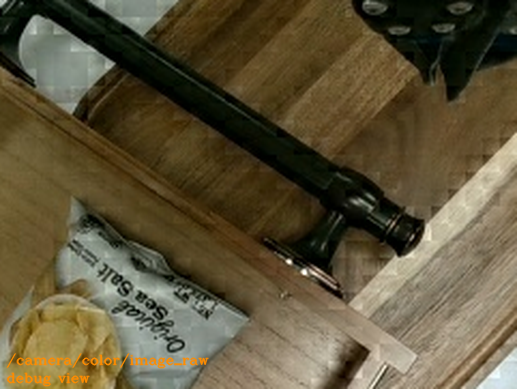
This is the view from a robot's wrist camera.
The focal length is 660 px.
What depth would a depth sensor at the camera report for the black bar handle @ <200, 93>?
Looks like 14.7 inches.

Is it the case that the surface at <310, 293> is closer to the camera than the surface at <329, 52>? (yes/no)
yes

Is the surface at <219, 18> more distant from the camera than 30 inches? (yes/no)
no

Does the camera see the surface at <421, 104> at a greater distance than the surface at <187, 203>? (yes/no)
yes

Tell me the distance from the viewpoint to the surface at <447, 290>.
About 16.1 inches.

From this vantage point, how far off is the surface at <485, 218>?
The camera is 16.2 inches from the surface at <485, 218>.

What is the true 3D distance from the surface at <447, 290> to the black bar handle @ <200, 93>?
Approximately 7.6 inches.

